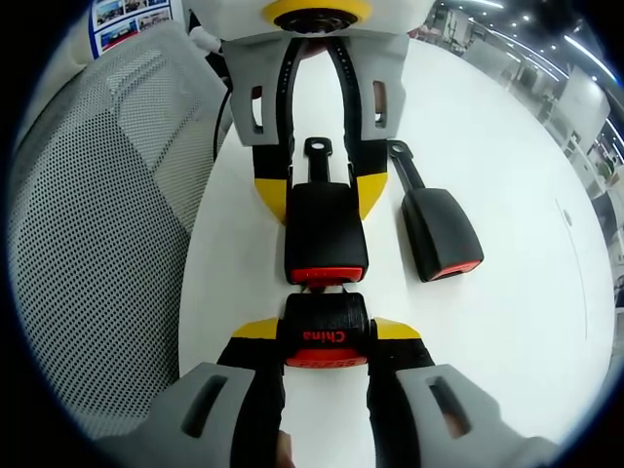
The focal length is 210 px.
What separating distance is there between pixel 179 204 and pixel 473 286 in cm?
28.6

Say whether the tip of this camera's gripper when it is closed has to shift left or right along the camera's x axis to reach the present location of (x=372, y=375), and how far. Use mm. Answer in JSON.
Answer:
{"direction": "right", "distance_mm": 19}

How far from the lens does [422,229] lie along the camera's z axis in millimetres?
134

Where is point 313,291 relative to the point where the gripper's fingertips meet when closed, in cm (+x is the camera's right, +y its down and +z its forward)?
(-0.6, -2.5, 0.2)

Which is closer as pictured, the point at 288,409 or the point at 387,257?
the point at 288,409

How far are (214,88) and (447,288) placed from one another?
1.156 feet

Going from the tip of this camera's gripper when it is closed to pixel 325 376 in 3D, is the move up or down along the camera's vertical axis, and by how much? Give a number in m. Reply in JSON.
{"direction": "down", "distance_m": 0.029}

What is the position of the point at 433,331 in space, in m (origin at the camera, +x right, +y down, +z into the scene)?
(0.084, 0.072, 0.119)

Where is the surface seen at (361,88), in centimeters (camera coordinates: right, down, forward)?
(2.3, -7.5, 8.6)

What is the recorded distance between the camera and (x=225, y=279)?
137mm

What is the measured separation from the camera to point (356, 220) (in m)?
0.132

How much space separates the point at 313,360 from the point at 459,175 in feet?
0.784

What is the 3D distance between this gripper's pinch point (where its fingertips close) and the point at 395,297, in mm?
54

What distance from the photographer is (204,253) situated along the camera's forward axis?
145mm

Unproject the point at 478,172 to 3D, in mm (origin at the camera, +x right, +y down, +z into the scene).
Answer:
(209, -79, 199)

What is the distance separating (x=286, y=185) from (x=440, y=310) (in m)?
0.141

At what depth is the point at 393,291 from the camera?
0.135 metres

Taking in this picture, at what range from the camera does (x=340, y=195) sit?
14.2 centimetres

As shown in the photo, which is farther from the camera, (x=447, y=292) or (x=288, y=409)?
(x=447, y=292)

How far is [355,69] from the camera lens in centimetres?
7.8

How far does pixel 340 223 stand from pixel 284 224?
0.040m

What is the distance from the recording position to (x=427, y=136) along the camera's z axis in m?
0.219

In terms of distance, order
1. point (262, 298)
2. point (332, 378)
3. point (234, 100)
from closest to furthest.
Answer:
point (234, 100) → point (332, 378) → point (262, 298)

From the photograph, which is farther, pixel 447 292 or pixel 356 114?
pixel 447 292

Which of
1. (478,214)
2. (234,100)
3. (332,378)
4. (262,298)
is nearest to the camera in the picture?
(234,100)

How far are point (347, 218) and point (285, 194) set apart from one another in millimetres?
42

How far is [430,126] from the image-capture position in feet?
0.754
